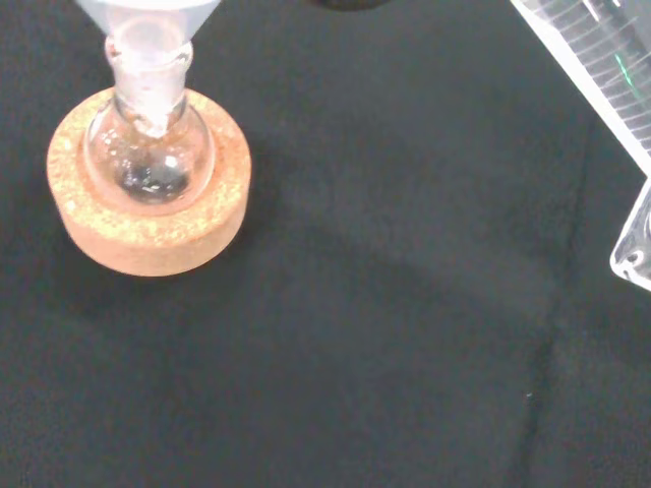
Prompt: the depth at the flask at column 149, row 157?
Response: 9.1 in

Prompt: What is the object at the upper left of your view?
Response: It is a round-bottom glass flask sitting in a cork ring, with a funnel in its neck.

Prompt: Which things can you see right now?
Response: Glass flask, funnel, cork ring, dark surface, clear ridged object

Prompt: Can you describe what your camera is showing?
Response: A glass flask with a funnel in its neck rests in a cork ring on a dark surface, with part of a clear, ridged object at the right edge.

